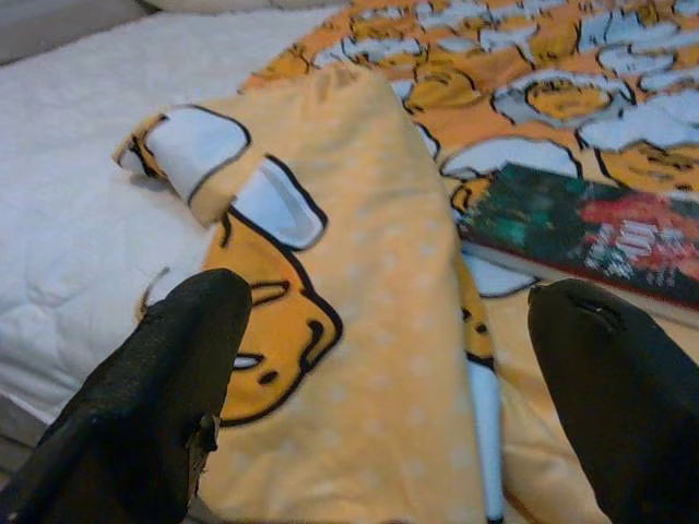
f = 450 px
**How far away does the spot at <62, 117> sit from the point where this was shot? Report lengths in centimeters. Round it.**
77 centimeters

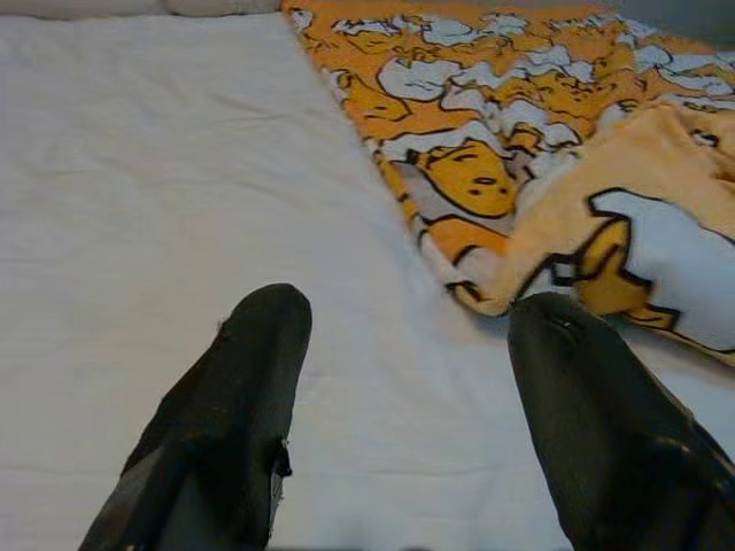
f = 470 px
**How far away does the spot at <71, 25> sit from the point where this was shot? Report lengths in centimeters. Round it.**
84 centimeters

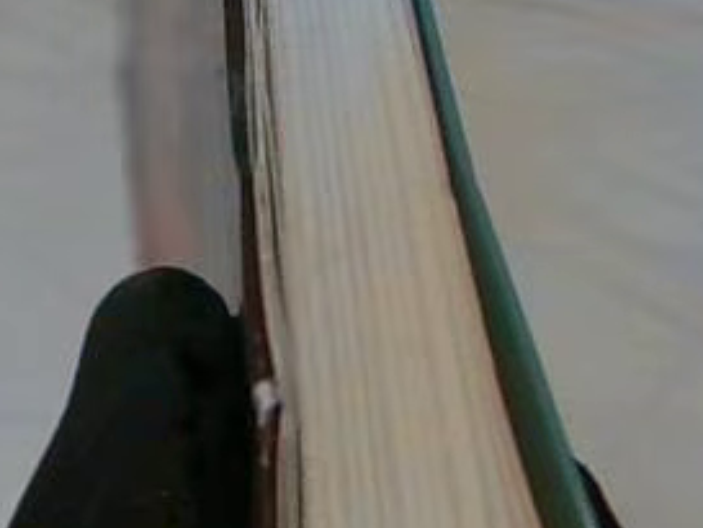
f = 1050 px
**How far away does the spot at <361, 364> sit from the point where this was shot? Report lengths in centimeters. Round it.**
7 centimeters

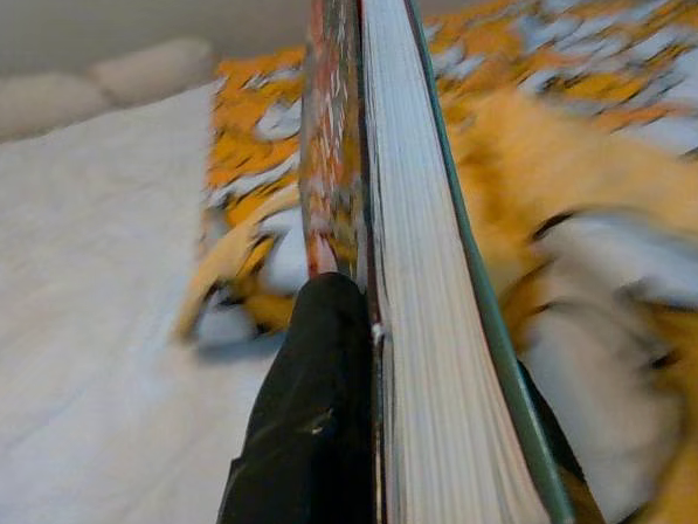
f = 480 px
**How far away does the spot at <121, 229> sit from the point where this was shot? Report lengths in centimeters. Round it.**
56 centimeters

